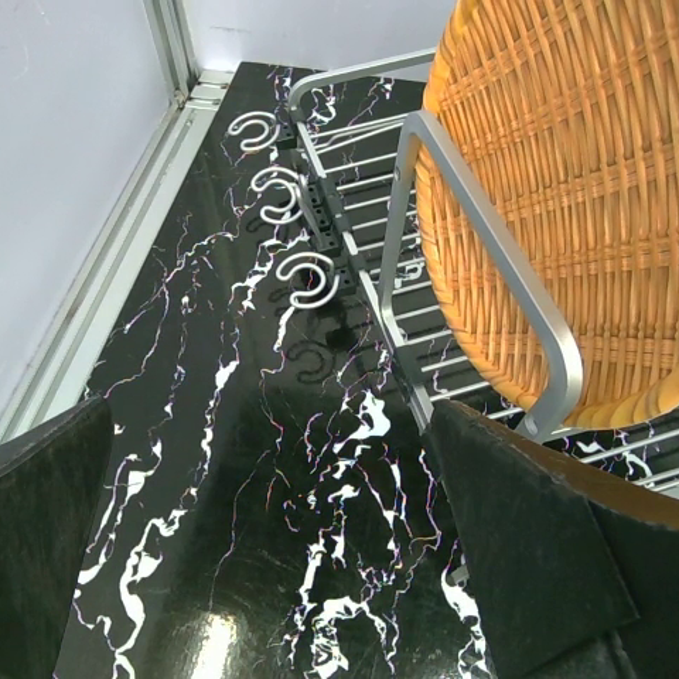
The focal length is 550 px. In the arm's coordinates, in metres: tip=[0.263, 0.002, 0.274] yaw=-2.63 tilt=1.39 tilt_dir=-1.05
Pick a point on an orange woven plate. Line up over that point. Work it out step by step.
Orange woven plate: at (587, 112)
Spot straight below the gripper: (305, 566)
Gap right in the picture ≈ 0.105 m
Gap up in the picture ≈ 0.101 m
Picture right, in the arm's axes = (cos(yaw), sin(yaw)) = (cos(-2.63), sin(-2.63)) = (-0.872, -0.490)
Picture up, in the arm's axes = (-sin(yaw), cos(yaw)) = (0.490, -0.872)
Move = gap right × picture right + gap up × picture up = 0.105 × (-0.872, -0.490) + 0.101 × (0.490, -0.872) = (-0.042, -0.140) m
New position = tip + move = (0.263, 0.002) + (-0.042, -0.140) = (0.221, -0.138) m
Distance to move = √((-0.042)² + (-0.140)²) = 0.146 m
Lined up before moving (within 0.02 m)? 0.146 ≥ 0.02, so no
